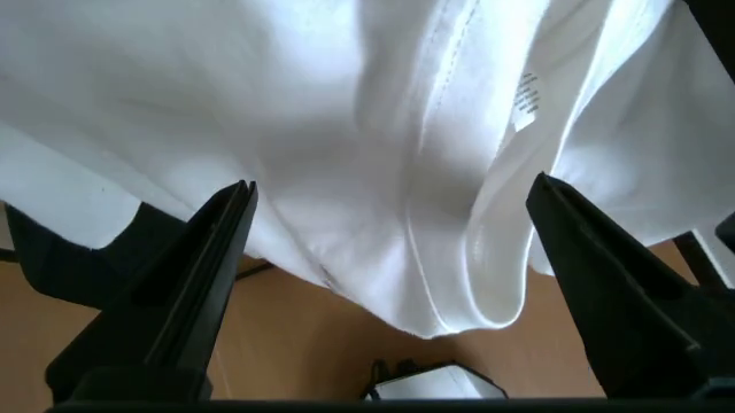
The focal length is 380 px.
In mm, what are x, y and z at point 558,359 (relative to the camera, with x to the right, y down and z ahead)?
(653, 522, 1251)

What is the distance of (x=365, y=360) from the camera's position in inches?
49.29

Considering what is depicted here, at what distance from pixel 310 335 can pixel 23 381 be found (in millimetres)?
955

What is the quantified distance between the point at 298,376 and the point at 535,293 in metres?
0.865

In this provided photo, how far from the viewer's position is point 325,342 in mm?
1268

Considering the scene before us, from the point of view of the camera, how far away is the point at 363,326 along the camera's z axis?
128.2 centimetres

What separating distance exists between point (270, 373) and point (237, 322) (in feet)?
0.673

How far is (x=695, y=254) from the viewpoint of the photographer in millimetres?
1339

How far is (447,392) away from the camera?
0.966 m

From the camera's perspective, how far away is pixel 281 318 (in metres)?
1.289

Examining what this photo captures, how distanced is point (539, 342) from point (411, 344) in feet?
1.434

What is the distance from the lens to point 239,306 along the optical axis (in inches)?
51.05

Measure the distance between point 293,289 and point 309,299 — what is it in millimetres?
68

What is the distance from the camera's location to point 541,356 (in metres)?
1.255

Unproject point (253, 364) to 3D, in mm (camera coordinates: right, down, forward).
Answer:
(-377, 535, 1250)

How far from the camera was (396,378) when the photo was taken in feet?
3.359

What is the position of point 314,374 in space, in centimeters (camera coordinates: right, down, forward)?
(-17.1, 56.5, 124.0)
